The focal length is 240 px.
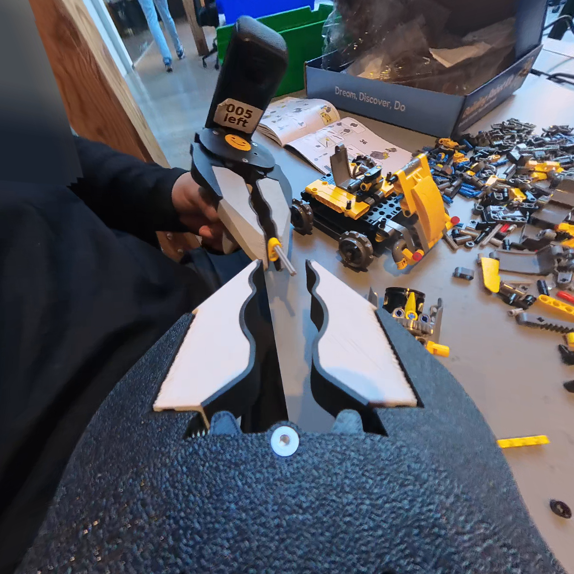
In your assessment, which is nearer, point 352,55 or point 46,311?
point 46,311

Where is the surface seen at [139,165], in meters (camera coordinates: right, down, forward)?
(-0.184, -0.151, 0.301)

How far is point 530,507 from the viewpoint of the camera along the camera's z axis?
137 millimetres

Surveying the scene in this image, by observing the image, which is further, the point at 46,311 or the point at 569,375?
the point at 569,375

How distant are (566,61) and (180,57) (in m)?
5.205

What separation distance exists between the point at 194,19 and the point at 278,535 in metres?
5.541

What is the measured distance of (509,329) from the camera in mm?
196

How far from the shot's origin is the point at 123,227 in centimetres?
32.7

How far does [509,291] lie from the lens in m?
0.209

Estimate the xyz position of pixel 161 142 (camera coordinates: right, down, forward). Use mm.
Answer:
(-1090, -1256, 2097)

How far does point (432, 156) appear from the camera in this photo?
338 mm

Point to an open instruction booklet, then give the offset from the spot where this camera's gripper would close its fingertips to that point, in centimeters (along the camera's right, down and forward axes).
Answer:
[323, 130], offset (6.2, -25.0, 25.3)

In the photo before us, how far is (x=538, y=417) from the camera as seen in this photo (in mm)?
160

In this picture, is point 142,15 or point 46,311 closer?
point 46,311

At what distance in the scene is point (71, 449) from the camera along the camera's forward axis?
134 millimetres

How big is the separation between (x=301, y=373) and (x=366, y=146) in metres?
0.364

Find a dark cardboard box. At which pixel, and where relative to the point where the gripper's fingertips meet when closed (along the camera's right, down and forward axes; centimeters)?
[404,96], offset (18.2, -28.2, 22.1)

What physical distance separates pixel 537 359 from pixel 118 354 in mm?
304

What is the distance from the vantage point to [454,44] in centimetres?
39.4
